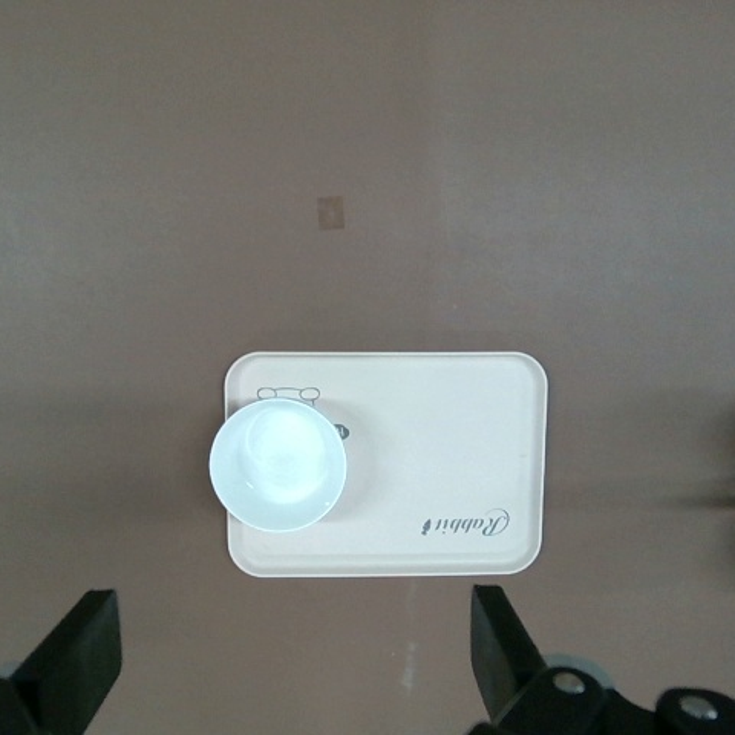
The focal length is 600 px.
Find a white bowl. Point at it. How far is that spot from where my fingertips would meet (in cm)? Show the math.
Where the fingertips would meet: at (298, 598), depth ≈ 16.4 cm
White bowl: at (279, 466), depth ≈ 55.7 cm
Forward = object depth - fingertip depth = 55.7 - 16.4 = 39.3 cm
Right of the fingertips ≈ -4.2 cm
Down from the fingertips ≈ 2.4 cm
Straight-line distance = √(forward² + right² + down²) = √(39.3² + (-4.2)² + 2.4²) = 39.6 cm
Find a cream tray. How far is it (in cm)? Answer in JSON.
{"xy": [454, 444], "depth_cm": 57.6}
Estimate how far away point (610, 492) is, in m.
0.586
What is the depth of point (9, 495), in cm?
57.3
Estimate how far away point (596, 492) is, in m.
0.585
